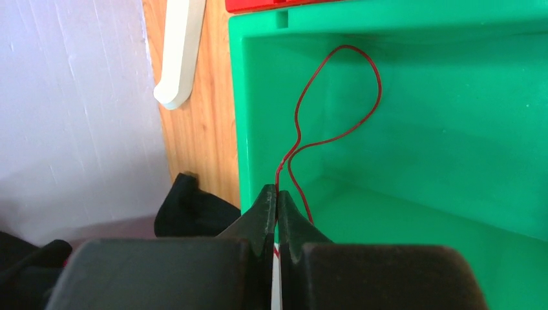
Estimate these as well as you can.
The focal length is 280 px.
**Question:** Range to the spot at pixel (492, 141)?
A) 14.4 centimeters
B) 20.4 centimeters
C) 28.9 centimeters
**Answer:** A) 14.4 centimeters

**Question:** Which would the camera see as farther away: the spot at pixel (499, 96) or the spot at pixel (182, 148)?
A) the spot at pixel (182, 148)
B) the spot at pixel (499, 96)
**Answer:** A) the spot at pixel (182, 148)

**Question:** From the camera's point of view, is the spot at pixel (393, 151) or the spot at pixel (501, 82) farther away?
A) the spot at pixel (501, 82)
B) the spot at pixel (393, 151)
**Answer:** B) the spot at pixel (393, 151)

